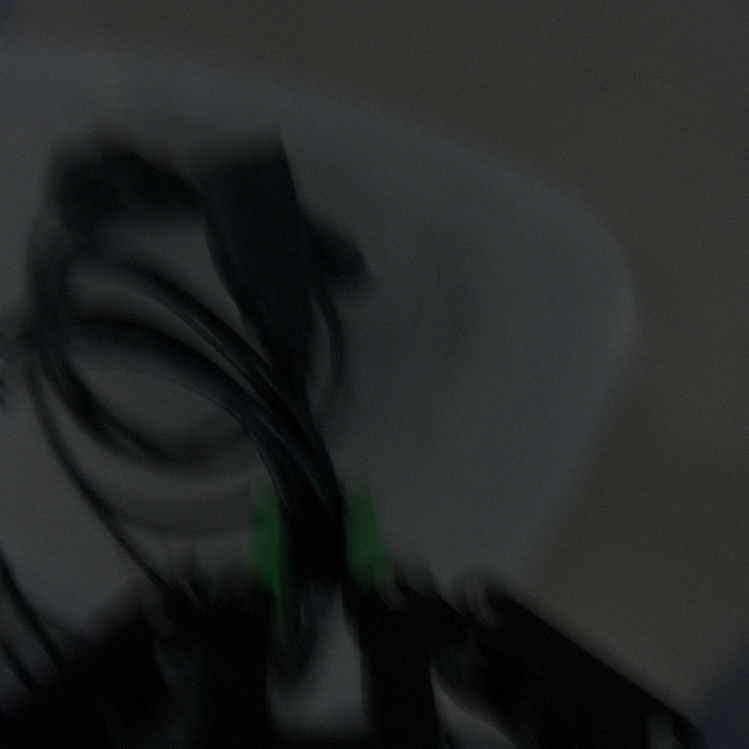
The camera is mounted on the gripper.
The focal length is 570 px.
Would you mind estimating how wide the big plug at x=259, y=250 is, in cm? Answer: 2.0
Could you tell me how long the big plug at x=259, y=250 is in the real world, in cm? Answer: 5.9
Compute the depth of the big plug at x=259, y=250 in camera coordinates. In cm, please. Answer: 12.3
